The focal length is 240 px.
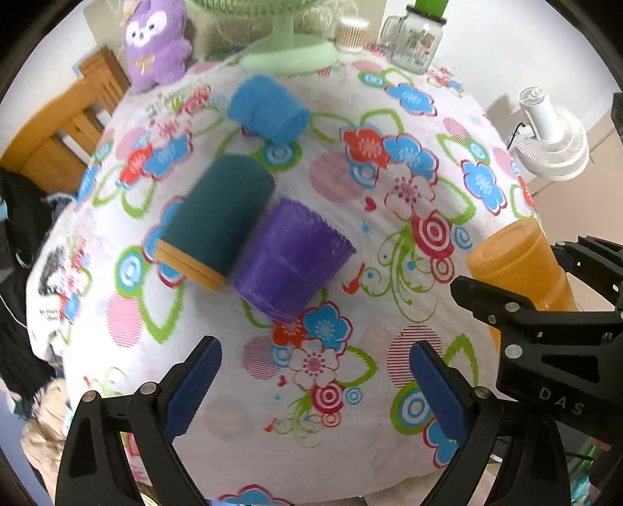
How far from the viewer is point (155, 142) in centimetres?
24.4

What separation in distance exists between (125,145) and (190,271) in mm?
294

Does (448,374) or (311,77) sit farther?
(311,77)

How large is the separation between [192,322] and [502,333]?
22.6 centimetres

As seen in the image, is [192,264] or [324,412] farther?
[324,412]

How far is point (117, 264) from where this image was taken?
203 mm

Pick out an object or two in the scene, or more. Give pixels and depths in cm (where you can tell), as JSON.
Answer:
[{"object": "purple plush toy", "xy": [157, 43]}, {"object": "blue cup", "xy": [268, 111], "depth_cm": 19.6}, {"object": "purple cup", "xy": [289, 257], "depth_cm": 14.9}, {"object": "dark teal cup", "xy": [217, 218], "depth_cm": 16.4}, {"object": "glass mug jar", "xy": [414, 43]}, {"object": "wooden chair", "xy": [77, 117]}]

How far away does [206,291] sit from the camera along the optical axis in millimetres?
202

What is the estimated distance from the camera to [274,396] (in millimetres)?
184

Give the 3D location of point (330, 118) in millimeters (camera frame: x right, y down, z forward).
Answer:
(21, -191, 256)

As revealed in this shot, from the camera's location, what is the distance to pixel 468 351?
0.648ft

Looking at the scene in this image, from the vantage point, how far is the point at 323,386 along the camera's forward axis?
187mm

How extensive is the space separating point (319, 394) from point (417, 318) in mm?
111

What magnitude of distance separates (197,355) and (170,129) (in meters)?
0.322

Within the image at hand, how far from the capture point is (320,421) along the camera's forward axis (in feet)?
0.590

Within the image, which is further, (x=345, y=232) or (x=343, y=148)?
(x=343, y=148)

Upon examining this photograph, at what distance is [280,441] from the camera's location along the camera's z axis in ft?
0.569

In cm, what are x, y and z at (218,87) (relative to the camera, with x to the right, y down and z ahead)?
(-15.0, -28.9, 27.2)
